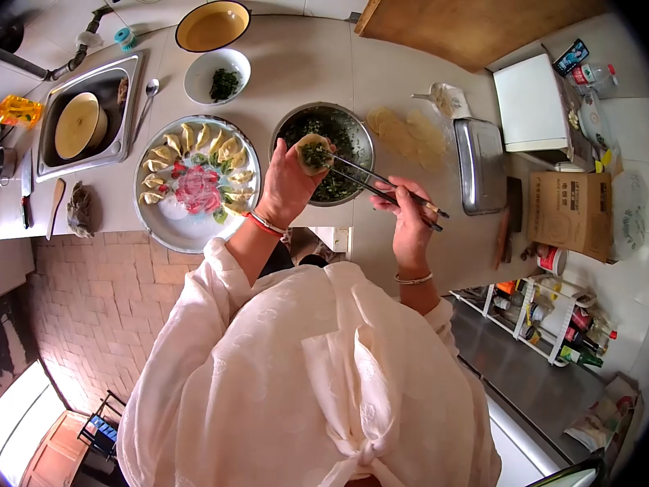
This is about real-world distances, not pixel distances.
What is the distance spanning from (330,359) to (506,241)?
32.35 inches

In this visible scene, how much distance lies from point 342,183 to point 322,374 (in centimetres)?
42.5

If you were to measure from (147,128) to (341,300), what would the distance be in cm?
60.8

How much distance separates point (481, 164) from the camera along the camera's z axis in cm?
59.3

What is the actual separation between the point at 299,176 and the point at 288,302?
22.3cm

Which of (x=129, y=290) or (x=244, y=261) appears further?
(x=129, y=290)

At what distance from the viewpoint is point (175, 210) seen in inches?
19.89

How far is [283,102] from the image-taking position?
50.4 centimetres

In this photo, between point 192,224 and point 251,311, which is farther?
point 192,224

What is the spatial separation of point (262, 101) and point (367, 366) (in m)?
0.561

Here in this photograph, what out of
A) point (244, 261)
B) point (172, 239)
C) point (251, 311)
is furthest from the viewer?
point (172, 239)

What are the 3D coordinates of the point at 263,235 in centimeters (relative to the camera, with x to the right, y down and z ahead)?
(-8.9, -1.1, 36.0)

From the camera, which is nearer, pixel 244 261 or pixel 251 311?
pixel 251 311

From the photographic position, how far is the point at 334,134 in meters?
0.540

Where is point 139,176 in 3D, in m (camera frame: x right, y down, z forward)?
(-0.436, -0.163, 0.459)

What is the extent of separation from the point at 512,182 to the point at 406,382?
0.820 metres

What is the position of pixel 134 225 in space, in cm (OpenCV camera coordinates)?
(-46.1, -4.6, 47.7)

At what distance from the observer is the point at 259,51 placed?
19.38 inches

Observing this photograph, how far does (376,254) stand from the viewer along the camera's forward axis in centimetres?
60.6

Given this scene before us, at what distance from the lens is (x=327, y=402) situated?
0.163 m

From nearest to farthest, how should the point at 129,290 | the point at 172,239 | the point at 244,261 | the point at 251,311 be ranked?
the point at 251,311
the point at 244,261
the point at 172,239
the point at 129,290

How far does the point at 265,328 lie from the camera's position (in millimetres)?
218

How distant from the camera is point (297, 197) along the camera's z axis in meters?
0.382
